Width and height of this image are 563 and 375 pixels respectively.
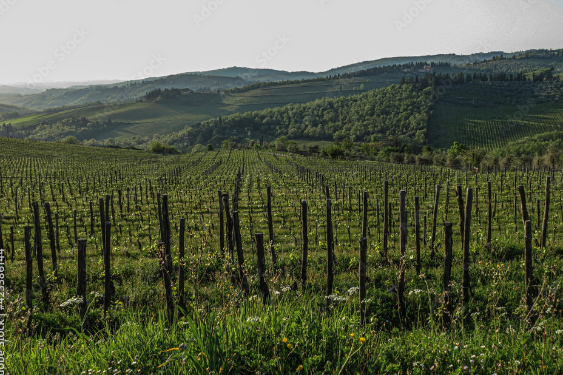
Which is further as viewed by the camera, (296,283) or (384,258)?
(384,258)

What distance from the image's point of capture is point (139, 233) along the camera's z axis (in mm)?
14216

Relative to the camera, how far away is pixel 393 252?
30.0 ft

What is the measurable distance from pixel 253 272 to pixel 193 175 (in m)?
34.7

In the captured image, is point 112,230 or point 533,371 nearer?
point 533,371

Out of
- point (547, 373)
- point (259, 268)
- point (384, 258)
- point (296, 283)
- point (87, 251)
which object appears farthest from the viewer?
point (87, 251)

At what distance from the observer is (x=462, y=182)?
2929 centimetres

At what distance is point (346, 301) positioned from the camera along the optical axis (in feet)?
15.4

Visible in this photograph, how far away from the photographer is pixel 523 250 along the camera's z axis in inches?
315

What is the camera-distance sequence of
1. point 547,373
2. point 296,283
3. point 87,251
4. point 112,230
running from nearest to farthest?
point 547,373, point 296,283, point 87,251, point 112,230

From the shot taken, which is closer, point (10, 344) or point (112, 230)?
point (10, 344)

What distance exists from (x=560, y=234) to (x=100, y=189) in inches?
1174

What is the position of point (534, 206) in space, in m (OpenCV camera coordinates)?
(13.97, 1.03, 17.88)

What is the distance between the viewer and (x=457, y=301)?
214 inches

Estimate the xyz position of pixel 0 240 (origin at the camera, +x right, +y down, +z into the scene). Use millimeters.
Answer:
(-5379, 1023, 6486)

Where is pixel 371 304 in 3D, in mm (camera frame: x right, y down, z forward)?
(1490, 1931, 5409)

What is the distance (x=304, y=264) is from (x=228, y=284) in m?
1.57

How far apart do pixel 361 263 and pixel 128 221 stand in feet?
48.1

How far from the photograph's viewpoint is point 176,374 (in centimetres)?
295

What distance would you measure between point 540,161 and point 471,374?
66989 millimetres

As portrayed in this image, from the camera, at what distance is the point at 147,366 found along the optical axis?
10.2 ft

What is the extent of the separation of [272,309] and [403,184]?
83.5ft

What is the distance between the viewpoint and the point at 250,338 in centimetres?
334
